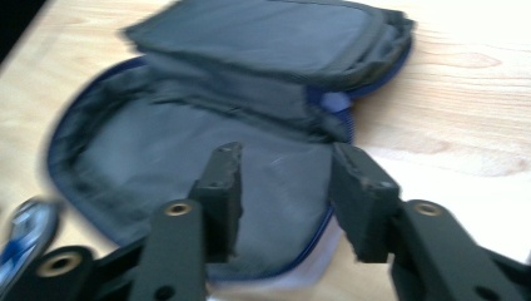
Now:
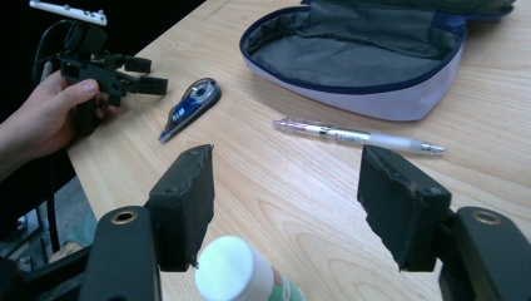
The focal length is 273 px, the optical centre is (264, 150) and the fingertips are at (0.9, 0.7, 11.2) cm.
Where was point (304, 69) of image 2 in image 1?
[155, 177]
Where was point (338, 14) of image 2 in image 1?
[184, 71]
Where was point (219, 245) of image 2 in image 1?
out of view
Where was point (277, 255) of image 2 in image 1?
out of view
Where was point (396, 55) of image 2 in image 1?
[271, 139]
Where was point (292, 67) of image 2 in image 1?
[138, 173]
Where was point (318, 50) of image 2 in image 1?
[170, 131]
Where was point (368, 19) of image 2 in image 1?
[225, 82]
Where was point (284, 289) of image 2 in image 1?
out of view
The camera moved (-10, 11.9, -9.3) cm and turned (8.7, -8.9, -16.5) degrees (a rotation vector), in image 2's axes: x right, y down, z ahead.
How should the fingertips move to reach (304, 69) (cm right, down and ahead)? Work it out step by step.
Same point in image 1: (155, 177)
Lens distortion: small
With the camera's turn undone = (155, 177) rotated by (-8.7, 8.9, 16.5) degrees = (191, 191)
Shift in y = 191 - 69 = 122 px
Pixels from centre = 191 - 150 = 41 px
Depth = (focal length × move down - pixels from centre × move ahead) / shift = (273 × 11.9 - 41 × (-9.3)) / 122 = (3248.7 - (-381.3)) / 122 = 3630 / 122 = 29.8 cm
Right of the camera = (x - centre x) × depth / focal length = (304 - 264) × 29.8 / 273 = 4.4 cm
Down from the camera = (y - centre y) × depth / focal length = (69 - 150) × 29.8 / 273 = -8.8 cm
Offset = (right, down, depth) - fingertips = (4.4, -8.8, 29.8) - (0.9, 0.7, 11.2) = (3.5, -9.5, 18.6) cm
Between the fingers? no
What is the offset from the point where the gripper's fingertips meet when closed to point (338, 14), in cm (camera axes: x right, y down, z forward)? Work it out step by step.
Same point in image 1: (184, 71)
Lens distortion: small
With the camera's turn undone = (184, 71) rotated by (-8.7, 8.9, 16.5) degrees = (248, 103)
Shift in x = 248 - 338 = -90 px
Pixels from centre = 248 - 264 = -16 px
Depth = (focal length × move right - pixels from centre × move ahead) / shift = (273 × (-10) - (-16) × (-9.3)) / (-90) = (-2730 - 148.8) / (-90) = -2878.8 / (-90) = 32.0 cm
Right of the camera = (x - centre x) × depth / focal length = (338 - 264) × 32.0 / 273 = 8.7 cm
Down from the camera = (y - centre y) × depth / focal length = (14 - 150) × 32.0 / 273 = -15.9 cm
Offset = (right, down, depth) - fingertips = (8.7, -15.9, 32.0) - (0.9, 0.7, 11.2) = (7.8, -16.6, 20.8) cm
Between the fingers? no
